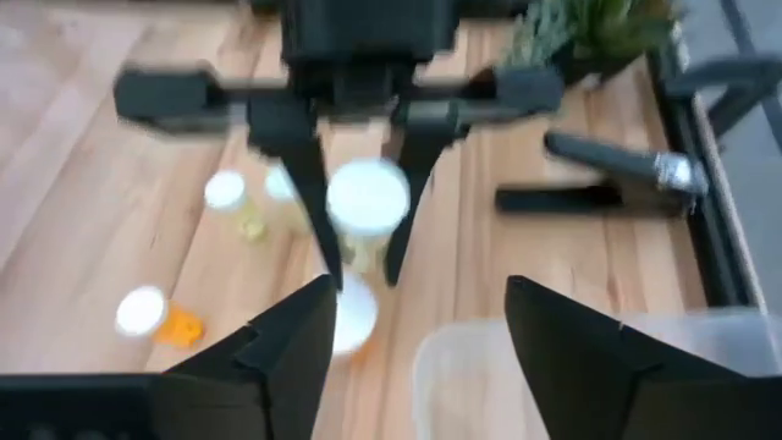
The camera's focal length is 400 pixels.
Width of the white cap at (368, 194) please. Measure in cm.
My estimate is 2.6 cm.

